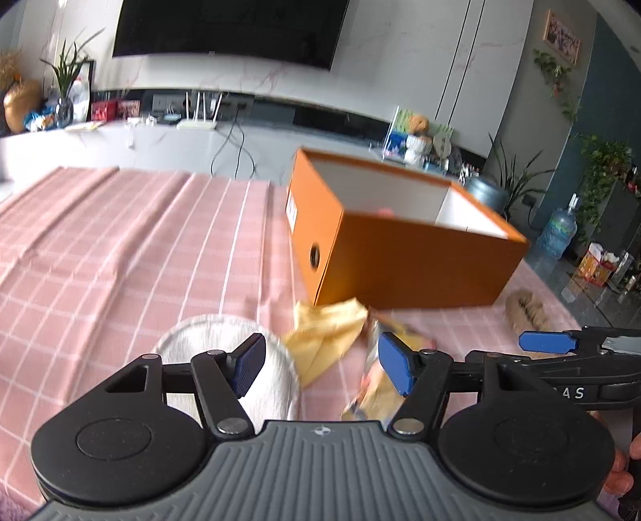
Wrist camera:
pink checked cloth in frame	yes
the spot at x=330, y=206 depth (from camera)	27.7 cm
